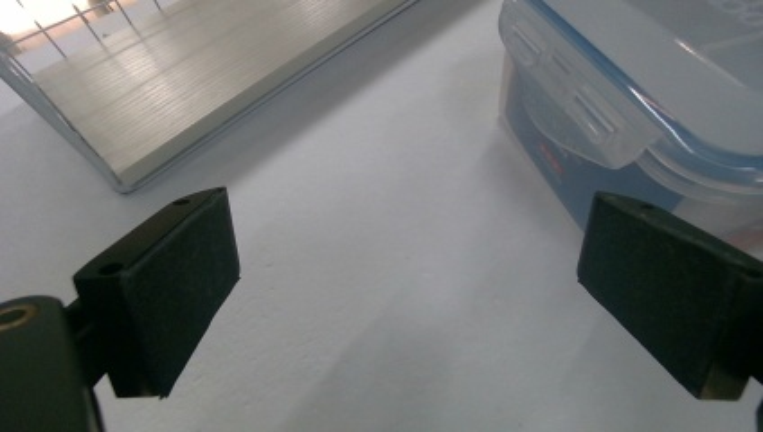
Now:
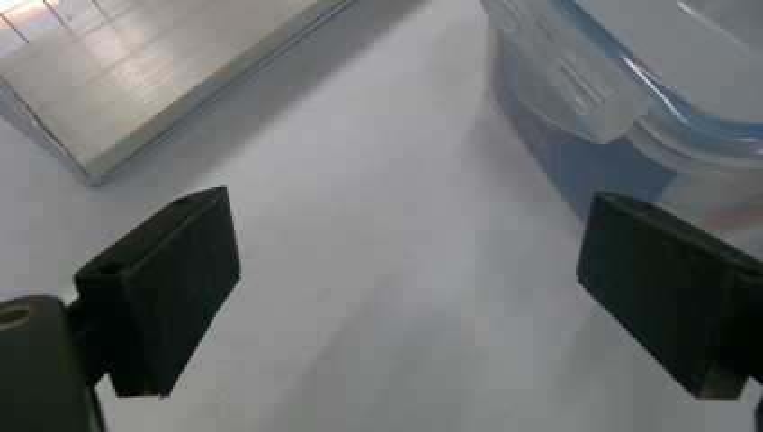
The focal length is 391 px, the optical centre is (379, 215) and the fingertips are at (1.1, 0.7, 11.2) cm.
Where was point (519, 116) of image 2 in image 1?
[533, 141]
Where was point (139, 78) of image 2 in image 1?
[170, 94]
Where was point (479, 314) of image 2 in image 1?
[494, 326]
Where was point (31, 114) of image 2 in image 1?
[67, 124]
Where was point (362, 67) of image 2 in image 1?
[382, 91]
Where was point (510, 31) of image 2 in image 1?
[528, 64]
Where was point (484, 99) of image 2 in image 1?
[499, 125]
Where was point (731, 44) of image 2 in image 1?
[731, 84]
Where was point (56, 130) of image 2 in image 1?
[92, 140]
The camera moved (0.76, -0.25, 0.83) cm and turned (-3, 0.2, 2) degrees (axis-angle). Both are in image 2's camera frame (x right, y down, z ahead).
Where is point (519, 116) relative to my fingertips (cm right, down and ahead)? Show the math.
Match in image 1: (533, 141)
Lens distortion: small
With the camera's turn undone = (533, 141) rotated by (3, -0.2, -2) degrees = (530, 114)
Shift in x = 530 - 519 = 11 px
Pixels from centre = 530 - 379 = 151 px
Depth = (focal length * move right - pixels from centre * move ahead) / shift = (391 * 0.76 - 151 * 0.83) / 11 = (297.16 - 125.33) / 11 = 171.83 / 11 = 15.6 cm
Right of the camera = (x - centre x) * depth / focal length = (519 - 379) * 15.6 / 391 = 5.6 cm
Down from the camera = (y - centre y) * depth / focal length = (116 - 215) * 15.6 / 391 = -3.9 cm
From the fingertips = (right, down, depth) - fingertips = (5.6, -3.9, 15.6) - (1.1, 0.7, 11.2) = (4.5, -4.6, 4.4) cm
Between the fingers? no
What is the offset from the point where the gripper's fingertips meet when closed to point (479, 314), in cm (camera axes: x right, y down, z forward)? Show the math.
Match in image 1: (494, 326)
Lens distortion: small
With the camera's turn undone = (494, 326) rotated by (3, -0.2, -2) degrees = (494, 300)
Shift in x = 494 - 479 = 15 px
Pixels from centre = 494 - 379 = 115 px
Depth = (focal length * move right - pixels from centre * move ahead) / shift = (391 * 0.76 - 115 * 0.83) / 15 = (297.16 - 95.45) / 15 = 201.71 / 15 = 13.4 cm
Right of the camera = (x - centre x) * depth / focal length = (479 - 379) * 13.4 / 391 = 3.4 cm
Down from the camera = (y - centre y) * depth / focal length = (314 - 215) * 13.4 / 391 = 3.4 cm
From the fingertips = (right, down, depth) - fingertips = (3.4, 3.4, 13.4) - (1.1, 0.7, 11.2) = (2.3, 2.7, 2.2) cm
Between the fingers? no
